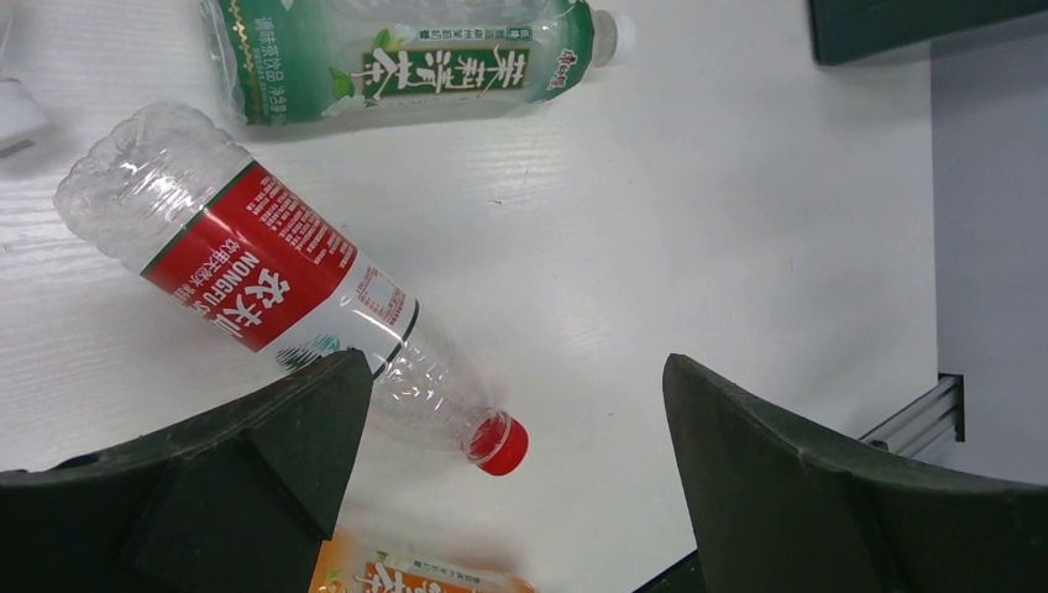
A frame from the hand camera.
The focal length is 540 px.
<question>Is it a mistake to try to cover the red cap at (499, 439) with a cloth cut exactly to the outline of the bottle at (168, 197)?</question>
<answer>no</answer>
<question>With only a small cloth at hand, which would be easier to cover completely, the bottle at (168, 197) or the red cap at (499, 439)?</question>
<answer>the red cap</answer>
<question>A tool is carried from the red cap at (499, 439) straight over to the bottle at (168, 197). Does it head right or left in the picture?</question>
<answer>left</answer>
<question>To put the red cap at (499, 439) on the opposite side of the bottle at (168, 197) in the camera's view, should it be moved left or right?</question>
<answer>left</answer>
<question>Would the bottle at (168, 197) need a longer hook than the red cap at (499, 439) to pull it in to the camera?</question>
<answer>no</answer>
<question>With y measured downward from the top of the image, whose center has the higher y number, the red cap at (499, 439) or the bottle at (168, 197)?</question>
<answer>the red cap</answer>
